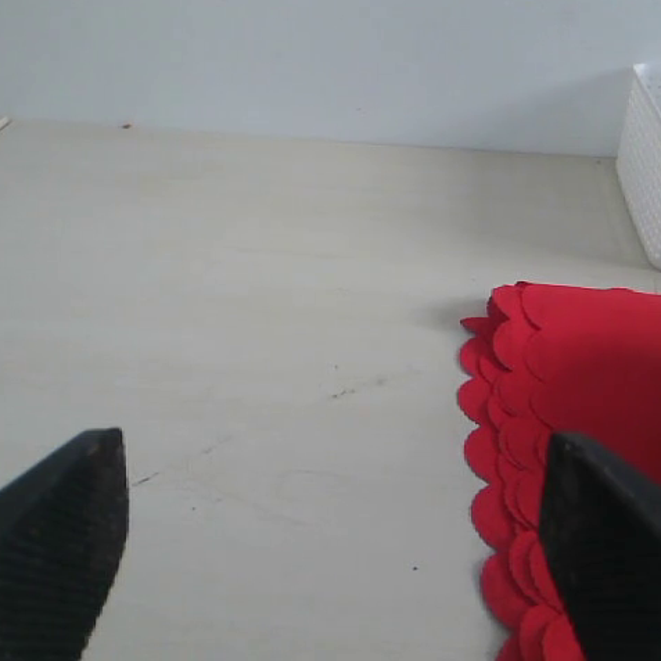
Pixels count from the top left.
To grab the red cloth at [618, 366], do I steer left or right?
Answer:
Should be right.
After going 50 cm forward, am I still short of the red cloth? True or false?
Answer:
False
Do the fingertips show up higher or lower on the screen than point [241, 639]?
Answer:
In the shot, the fingertips appear higher than point [241, 639].
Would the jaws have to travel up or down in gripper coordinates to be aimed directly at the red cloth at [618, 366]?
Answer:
Shift down.
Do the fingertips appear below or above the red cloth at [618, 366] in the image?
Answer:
The fingertips appear below the red cloth at [618, 366] in the image.
